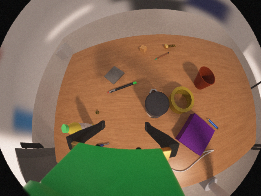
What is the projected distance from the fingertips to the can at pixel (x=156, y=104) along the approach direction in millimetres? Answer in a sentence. The approach-axis offset between the TCP and the can at pixel (x=156, y=104) is 98 millimeters.
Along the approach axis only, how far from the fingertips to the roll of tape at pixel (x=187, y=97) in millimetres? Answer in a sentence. The gripper's remaining advance to be level with the roll of tape at pixel (x=187, y=97) is 169 millimeters.
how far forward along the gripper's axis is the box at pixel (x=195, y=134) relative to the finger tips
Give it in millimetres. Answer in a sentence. The gripper's remaining advance to be level with the box at pixel (x=195, y=134) is 90 millimeters.
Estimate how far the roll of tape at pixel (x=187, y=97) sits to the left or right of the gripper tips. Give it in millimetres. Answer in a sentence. For the fingers to line up with the roll of tape at pixel (x=187, y=97), the hand should shift 247 millimeters right.
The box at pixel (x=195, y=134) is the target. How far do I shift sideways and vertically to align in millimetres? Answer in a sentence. Lining the jaws up with the box at pixel (x=195, y=134) requires a translation of 252 millimeters right and 95 millimeters down.
